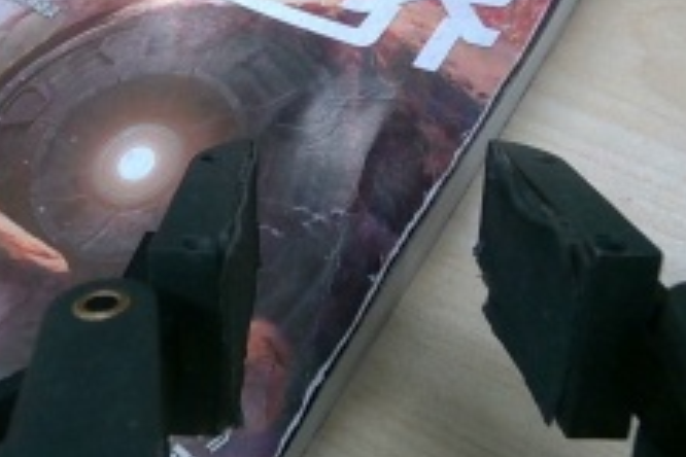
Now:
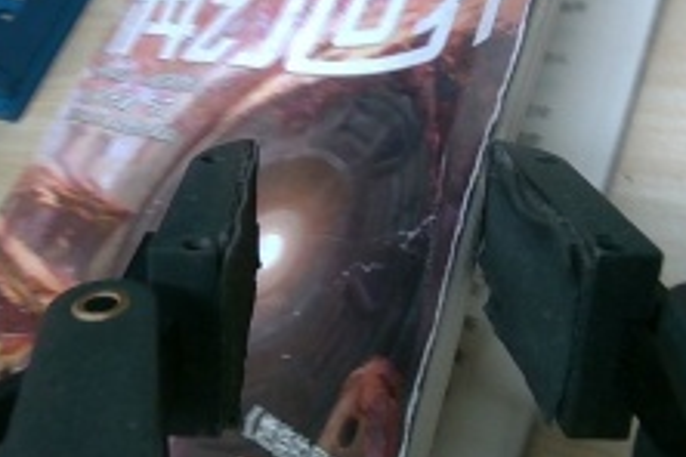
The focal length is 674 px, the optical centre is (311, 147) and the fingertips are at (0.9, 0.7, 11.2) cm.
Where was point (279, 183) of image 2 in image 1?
[165, 99]
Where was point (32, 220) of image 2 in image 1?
out of view
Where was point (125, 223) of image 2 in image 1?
out of view
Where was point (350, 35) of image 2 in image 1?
out of view
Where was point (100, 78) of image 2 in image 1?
out of view
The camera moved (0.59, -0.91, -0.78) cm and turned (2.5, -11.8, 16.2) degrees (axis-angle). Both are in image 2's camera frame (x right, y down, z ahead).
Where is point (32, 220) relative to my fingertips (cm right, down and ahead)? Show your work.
Match in image 1: out of view, so can't triangulate
Depth ≈ 21.1 cm
Right of the camera = (x - centre x) * depth / focal length = (32 - 311) * 21.1 / 674 = -8.7 cm
Down from the camera = (y - centre y) * depth / focal length = (220 - 147) * 21.1 / 674 = 2.3 cm
From the fingertips = (right, down, depth) - fingertips = (-8.7, 2.3, 21.1) - (0.9, 0.7, 11.2) = (-9.6, 1.6, 9.9) cm
Between the fingers? no
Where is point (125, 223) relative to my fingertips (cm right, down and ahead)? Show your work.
Match in image 1: out of view, so can't triangulate
Depth ≈ 18.7 cm
Right of the camera = (x - centre x) * depth / focal length = (125 - 311) * 18.7 / 674 = -5.2 cm
Down from the camera = (y - centre y) * depth / focal length = (223 - 147) * 18.7 / 674 = 2.1 cm
From the fingertips = (right, down, depth) - fingertips = (-5.2, 2.1, 18.7) - (0.9, 0.7, 11.2) = (-6.1, 1.4, 7.5) cm
Between the fingers? no
